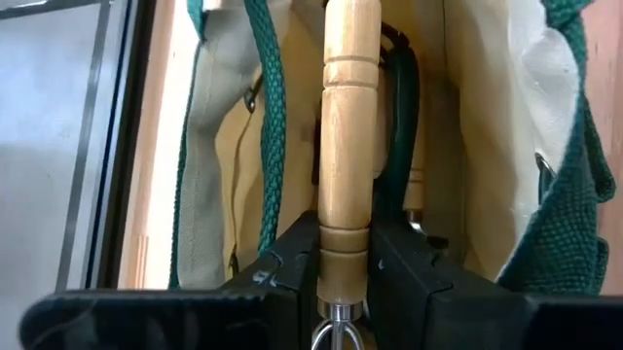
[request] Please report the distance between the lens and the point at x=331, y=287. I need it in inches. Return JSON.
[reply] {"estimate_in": 4}
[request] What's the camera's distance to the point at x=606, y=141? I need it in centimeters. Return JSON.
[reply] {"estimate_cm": 18}
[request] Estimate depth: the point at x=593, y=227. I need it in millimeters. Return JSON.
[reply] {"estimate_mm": 85}
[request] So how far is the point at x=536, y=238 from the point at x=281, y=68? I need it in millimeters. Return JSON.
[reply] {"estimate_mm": 93}
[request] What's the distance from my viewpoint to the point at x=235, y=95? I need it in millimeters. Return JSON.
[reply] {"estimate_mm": 110}
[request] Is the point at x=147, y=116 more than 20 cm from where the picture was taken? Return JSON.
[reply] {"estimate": true}
